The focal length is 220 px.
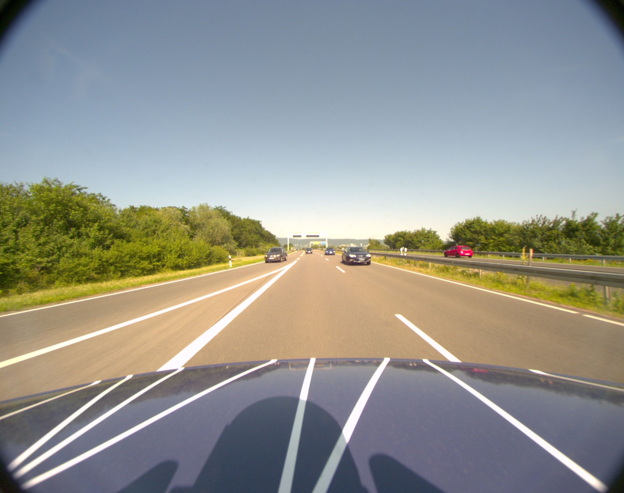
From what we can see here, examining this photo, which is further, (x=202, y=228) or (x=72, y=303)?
(x=202, y=228)

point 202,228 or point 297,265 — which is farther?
point 202,228

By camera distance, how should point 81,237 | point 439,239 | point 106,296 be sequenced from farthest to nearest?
point 439,239
point 81,237
point 106,296

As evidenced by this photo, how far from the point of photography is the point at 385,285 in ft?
30.1

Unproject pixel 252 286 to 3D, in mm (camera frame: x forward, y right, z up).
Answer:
(9820, -2726, -1658)

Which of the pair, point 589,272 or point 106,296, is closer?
point 106,296

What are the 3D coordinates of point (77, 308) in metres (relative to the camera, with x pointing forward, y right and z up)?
(7.29, -7.83, -1.97)

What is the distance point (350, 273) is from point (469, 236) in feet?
97.5

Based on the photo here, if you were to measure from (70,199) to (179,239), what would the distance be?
7870mm

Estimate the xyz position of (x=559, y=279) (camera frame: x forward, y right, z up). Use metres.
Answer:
(5.99, 6.73, -0.84)

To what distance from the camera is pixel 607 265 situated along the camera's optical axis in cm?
1730

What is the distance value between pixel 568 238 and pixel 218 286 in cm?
3365

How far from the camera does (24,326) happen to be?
553cm

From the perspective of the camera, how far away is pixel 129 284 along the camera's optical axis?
11.3 metres

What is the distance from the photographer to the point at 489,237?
3057 cm

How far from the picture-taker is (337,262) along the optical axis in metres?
22.2

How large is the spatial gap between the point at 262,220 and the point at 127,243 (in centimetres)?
6280

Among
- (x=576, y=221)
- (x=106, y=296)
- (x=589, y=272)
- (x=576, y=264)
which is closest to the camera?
(x=106, y=296)

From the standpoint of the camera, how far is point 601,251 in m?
20.1

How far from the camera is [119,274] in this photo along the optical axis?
14429mm

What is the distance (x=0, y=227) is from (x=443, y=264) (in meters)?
22.5

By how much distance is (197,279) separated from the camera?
1321cm

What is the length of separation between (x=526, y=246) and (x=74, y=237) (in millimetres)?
42501
